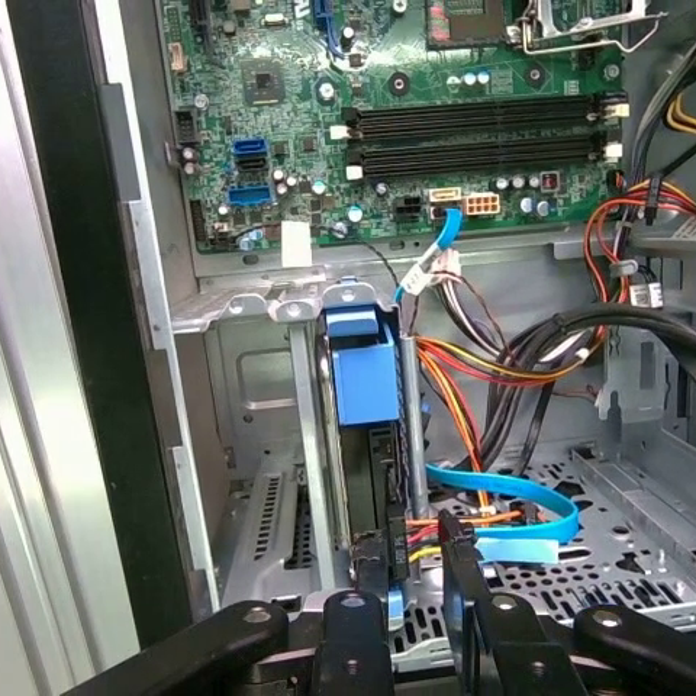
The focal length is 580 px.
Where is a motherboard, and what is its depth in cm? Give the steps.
Position in the image: (351, 119)
Edge pixels: (176, 127), (625, 97)
Apparent span = sqrt((625 - 176)^2 + (127 - 97)^2) = 450 px
Physical span ≈ 24.2 cm
Distance from the camera = focal length * physical span / apparent span = 580 * 24.2 / 450 = 31.2 cm
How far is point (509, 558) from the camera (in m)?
0.182
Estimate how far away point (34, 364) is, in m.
0.342
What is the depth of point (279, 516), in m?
0.293
